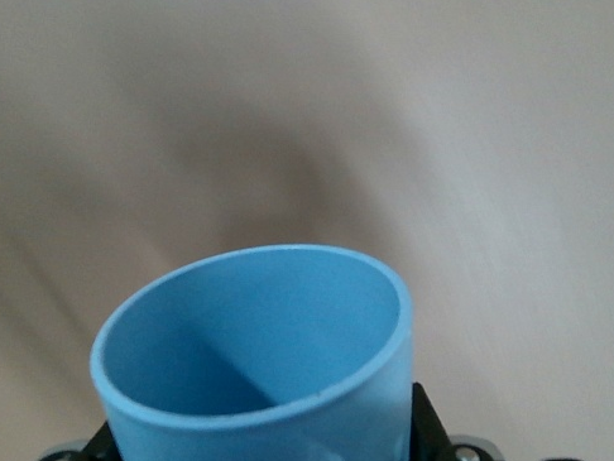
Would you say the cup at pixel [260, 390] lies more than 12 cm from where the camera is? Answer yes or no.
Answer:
Yes.
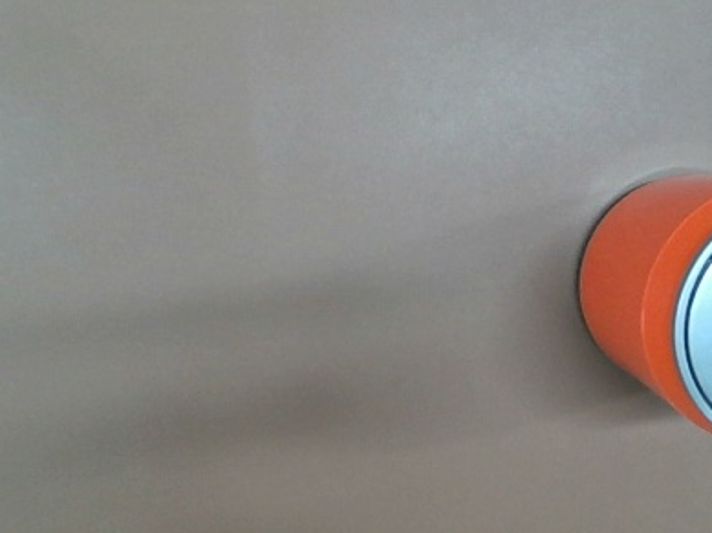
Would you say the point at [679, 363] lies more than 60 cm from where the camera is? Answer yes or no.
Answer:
No.
